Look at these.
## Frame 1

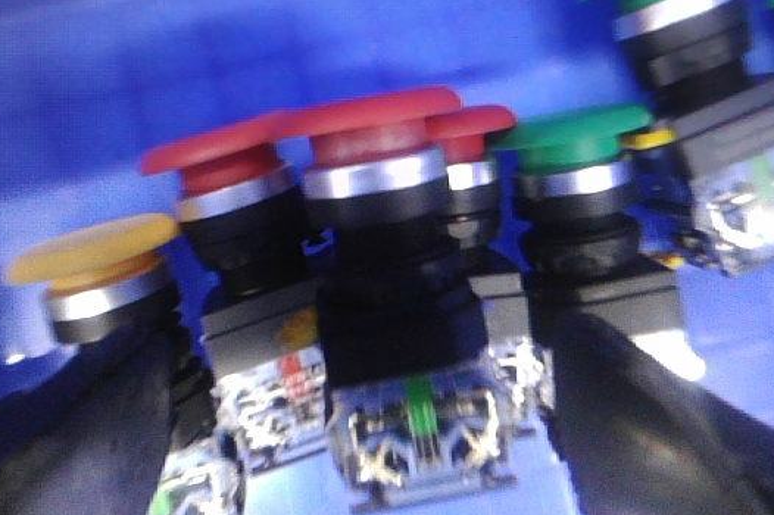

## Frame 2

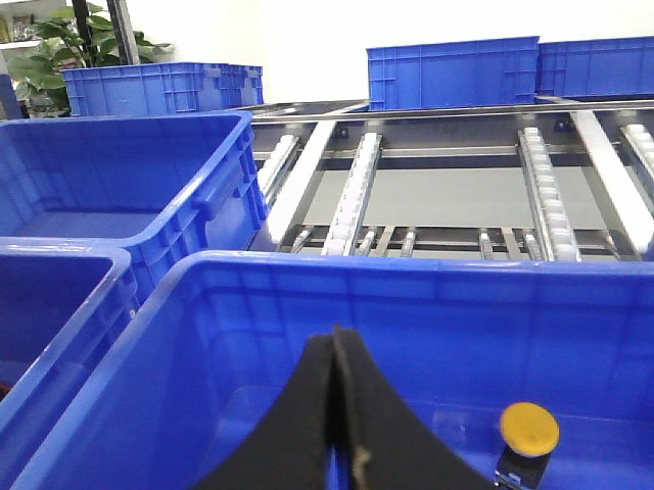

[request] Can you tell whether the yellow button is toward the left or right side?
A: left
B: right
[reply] B
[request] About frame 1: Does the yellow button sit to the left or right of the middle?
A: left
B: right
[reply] A
